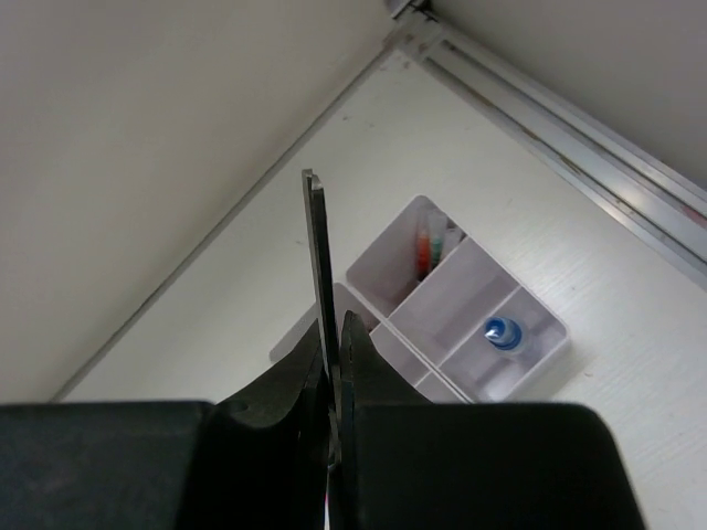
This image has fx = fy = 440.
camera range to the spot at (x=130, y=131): 48 centimetres
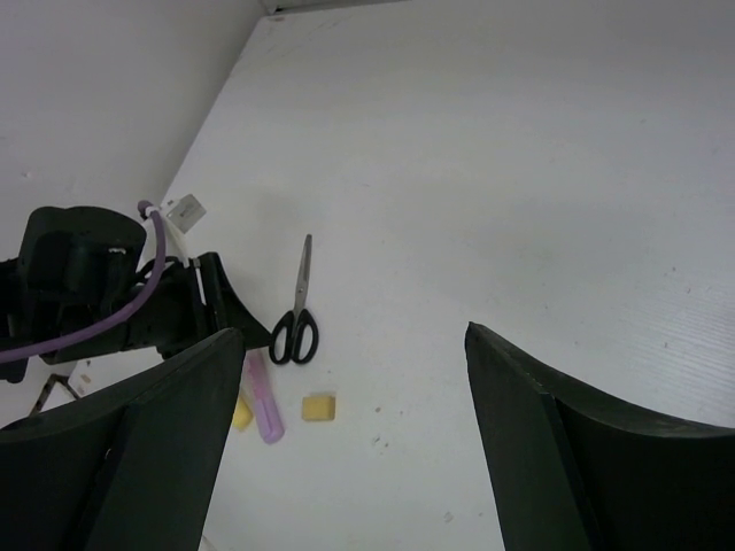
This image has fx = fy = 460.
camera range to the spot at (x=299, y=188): 58 centimetres
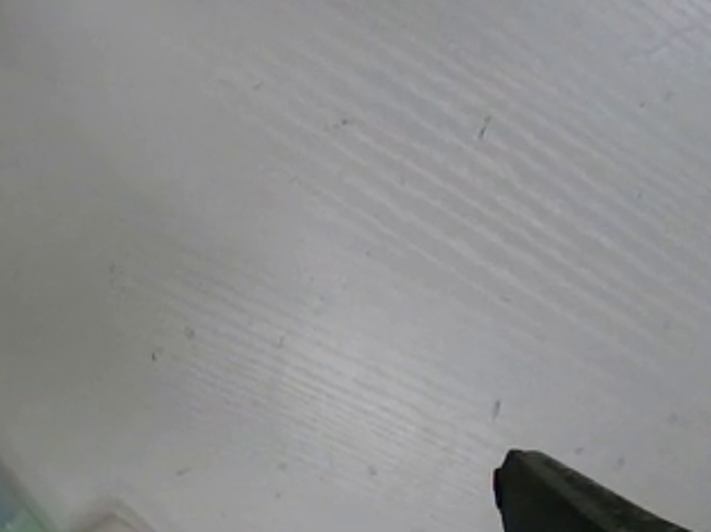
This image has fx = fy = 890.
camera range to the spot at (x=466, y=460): 26 centimetres
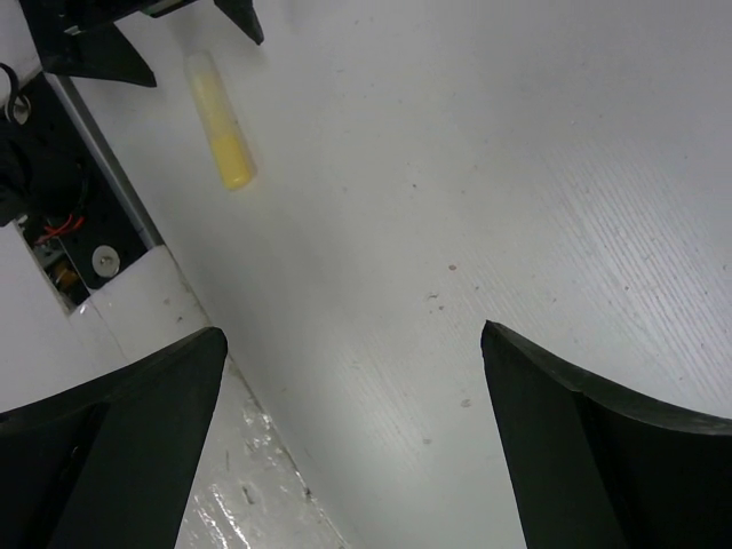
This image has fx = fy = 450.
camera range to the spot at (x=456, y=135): 34 centimetres
